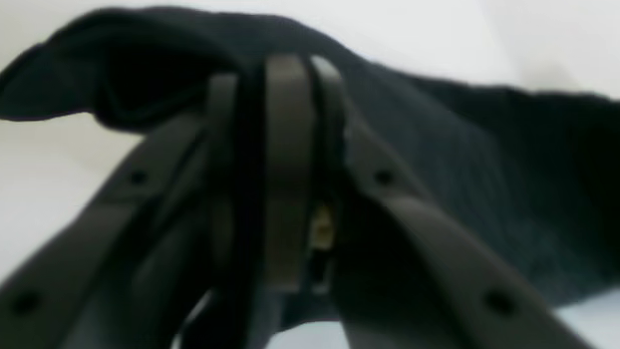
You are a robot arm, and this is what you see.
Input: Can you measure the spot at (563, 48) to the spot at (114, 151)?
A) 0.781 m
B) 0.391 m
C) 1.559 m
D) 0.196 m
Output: B
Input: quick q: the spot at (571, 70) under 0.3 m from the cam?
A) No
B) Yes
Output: A
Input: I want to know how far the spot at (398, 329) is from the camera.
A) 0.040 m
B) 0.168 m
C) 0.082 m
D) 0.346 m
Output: C
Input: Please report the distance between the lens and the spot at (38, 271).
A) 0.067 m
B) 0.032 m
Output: A
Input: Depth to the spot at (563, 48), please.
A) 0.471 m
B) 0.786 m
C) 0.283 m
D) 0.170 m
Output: A
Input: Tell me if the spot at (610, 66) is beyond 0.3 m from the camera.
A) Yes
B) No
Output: A
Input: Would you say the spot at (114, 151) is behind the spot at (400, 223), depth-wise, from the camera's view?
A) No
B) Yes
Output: B
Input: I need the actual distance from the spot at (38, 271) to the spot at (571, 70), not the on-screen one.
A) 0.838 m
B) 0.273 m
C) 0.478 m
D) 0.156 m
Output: C
